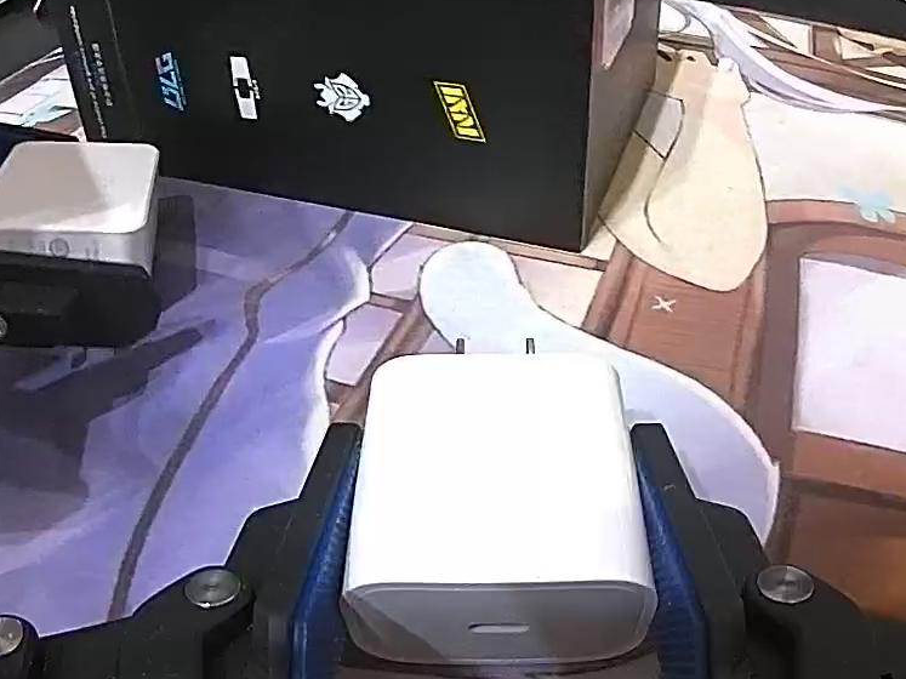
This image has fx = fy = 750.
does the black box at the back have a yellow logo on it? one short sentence Yes, there's a yellow logo on the side of the black box.
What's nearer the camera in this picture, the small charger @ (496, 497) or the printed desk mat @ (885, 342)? The small charger is closer to the camera.
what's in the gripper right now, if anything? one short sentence The gripper is holding a white plug-in power adapter with two metal prongs.
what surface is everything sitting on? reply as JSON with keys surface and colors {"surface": "mat with a cartoon-style print", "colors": ["purple", "brown", "cream", "pale blue"]}
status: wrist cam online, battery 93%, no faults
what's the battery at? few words 93%
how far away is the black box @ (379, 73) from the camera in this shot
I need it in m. Estimated at 0.177 metres.
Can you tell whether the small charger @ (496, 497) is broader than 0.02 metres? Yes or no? Yes.
